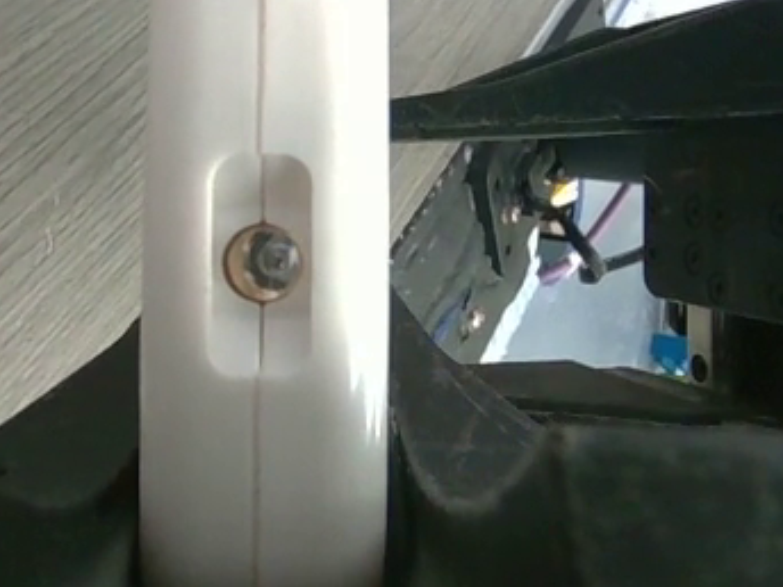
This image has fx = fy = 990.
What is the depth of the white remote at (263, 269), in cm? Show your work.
True size: about 1.8 cm
Edges: (144, 269), (385, 269)
Size in the image = 385 - 144 = 241 px
Depth = focal length * true size / size in the image = 990 * 1.8 / 241 = 7.4 cm
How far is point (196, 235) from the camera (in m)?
0.073
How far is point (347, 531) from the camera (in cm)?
7.2
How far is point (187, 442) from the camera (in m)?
0.073
